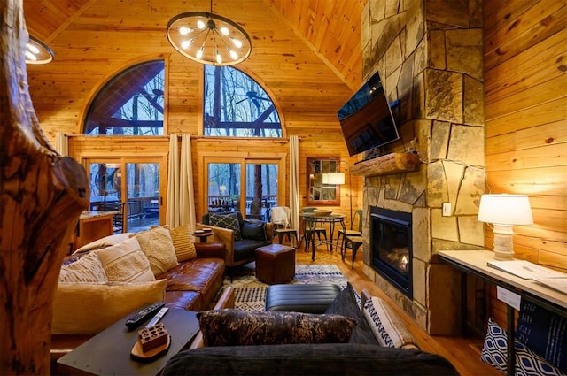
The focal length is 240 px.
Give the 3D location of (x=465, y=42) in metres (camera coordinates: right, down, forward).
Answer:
(1.69, -1.36, 2.20)

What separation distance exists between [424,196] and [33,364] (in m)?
2.56

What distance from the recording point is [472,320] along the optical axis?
7.03 ft

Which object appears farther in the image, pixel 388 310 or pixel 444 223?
pixel 444 223

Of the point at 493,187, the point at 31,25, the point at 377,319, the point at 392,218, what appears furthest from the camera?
the point at 31,25

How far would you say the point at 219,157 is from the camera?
17.2 feet

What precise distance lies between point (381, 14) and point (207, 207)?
4.55m

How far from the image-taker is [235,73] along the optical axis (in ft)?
17.7

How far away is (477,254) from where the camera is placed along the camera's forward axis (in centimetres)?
203

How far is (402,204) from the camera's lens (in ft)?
8.38

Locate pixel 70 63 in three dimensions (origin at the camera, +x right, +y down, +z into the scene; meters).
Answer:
(-4.55, -2.67, 5.06)

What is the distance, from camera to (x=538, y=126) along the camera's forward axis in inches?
66.9

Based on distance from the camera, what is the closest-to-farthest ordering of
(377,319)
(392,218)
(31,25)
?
(377,319) → (392,218) → (31,25)

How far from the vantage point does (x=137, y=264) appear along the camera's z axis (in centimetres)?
203

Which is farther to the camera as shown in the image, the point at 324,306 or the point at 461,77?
the point at 461,77

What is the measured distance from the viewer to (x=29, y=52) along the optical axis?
2750 millimetres

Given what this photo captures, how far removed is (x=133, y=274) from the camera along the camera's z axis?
1929 mm

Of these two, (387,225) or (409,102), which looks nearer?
(409,102)

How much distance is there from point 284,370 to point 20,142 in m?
0.92

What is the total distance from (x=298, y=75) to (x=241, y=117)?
5.19 feet

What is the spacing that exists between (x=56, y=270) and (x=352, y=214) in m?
5.22

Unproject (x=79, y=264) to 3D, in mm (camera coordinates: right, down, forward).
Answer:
(-1345, 502, 1560)

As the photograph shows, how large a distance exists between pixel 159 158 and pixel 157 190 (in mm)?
706
